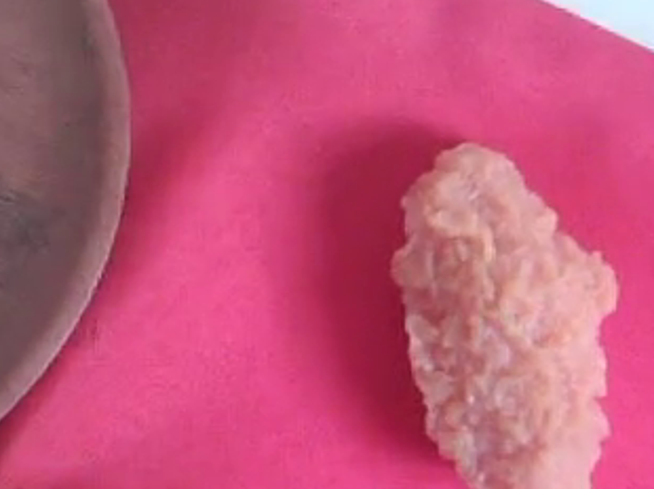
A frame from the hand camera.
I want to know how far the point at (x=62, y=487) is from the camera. The point at (x=62, y=487) lies at roughly 200 mm from the camera.
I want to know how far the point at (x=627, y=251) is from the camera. The point at (x=627, y=251) lies at roughly 207 mm from the camera.
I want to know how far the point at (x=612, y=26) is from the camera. The point at (x=612, y=26) lies at roughly 225 mm from the camera.
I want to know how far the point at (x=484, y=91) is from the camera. The point at (x=484, y=91) lies at roughly 212 mm from the camera.
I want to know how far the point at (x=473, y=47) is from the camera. The point at (x=473, y=47) lies at roughly 213 mm from the camera.
